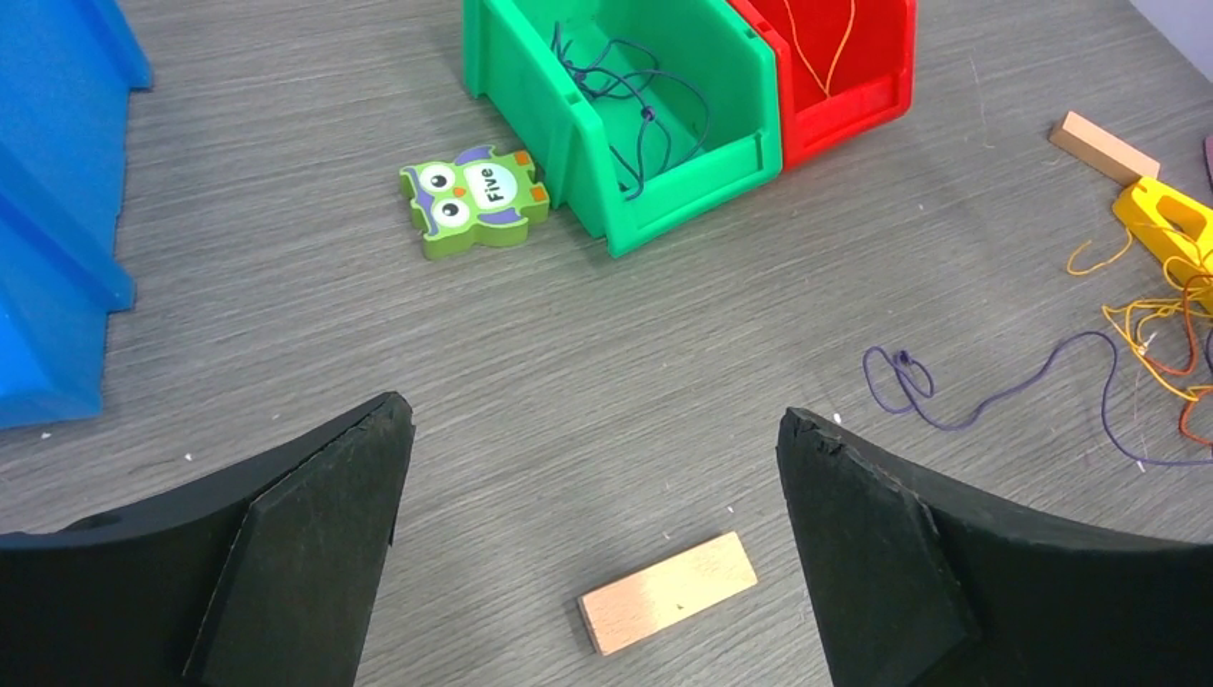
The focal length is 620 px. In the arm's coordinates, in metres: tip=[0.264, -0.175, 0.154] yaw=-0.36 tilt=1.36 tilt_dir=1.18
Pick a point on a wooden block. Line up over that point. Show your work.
Wooden block: pixel (630, 608)
Where the gripper would land: (541, 534)
Gap right in the image ≈ 0.036 m
Gap up in the image ≈ -0.031 m
Image right, in the arm's axes = (cos(yaw), sin(yaw)) = (cos(-0.36), sin(-0.36)) = (0.936, -0.352)
Image up, in the arm's axes = (-sin(yaw), cos(yaw)) = (0.352, 0.936)
Move = gap right × image right + gap up × image up = 0.036 × (0.936, -0.352) + (-0.031) × (0.352, 0.936) = (0.023, -0.042) m
New position = tip + move = (0.264, -0.175) + (0.023, -0.042) = (0.287, -0.217) m
Distance to move = √(0.023² + (-0.042)²) = 0.048 m
Lined up before moving (within 0.02 m)? 0.048 ≥ 0.02, so no
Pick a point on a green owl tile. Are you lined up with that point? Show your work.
Green owl tile: pixel (478, 199)
Where the gripper would land: (541, 534)
Gap right in the image ≈ -0.043 m
Gap up in the image ≈ 0.162 m
Image right, in the arm's axes = (cos(yaw), sin(yaw)) = (cos(-0.36), sin(-0.36)) = (0.936, -0.352)
Image up, in the arm's axes = (-sin(yaw), cos(yaw)) = (0.352, 0.936)
Move = gap right × image right + gap up × image up = -0.043 × (0.936, -0.352) + 0.162 × (0.352, 0.936) = (0.017, 0.167) m
New position = tip + move = (0.264, -0.175) + (0.017, 0.167) = (0.281, -0.008) m
Distance to move = √(0.017² + 0.167²) = 0.168 m
Lined up (within 0.02 m)? 0.168 ≥ 0.02, so no
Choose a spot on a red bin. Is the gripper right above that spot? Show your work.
Red bin: pixel (823, 118)
Where the gripper would land: (541, 534)
Gap right in the image ≈ 0.148 m
Gap up in the image ≈ 0.232 m
Image right, in the arm's axes = (cos(yaw), sin(yaw)) = (cos(-0.36), sin(-0.36)) = (0.936, -0.352)
Image up, in the arm's axes = (-sin(yaw), cos(yaw)) = (0.352, 0.936)
Move = gap right × image right + gap up × image up = 0.148 × (0.936, -0.352) + 0.232 × (0.352, 0.936) = (0.220, 0.165) m
New position = tip + move = (0.264, -0.175) + (0.220, 0.165) = (0.484, -0.010) m
Distance to move = √(0.220² + 0.165²) = 0.275 m
Lined up (within 0.02 m)? 0.275 ≥ 0.02, so no
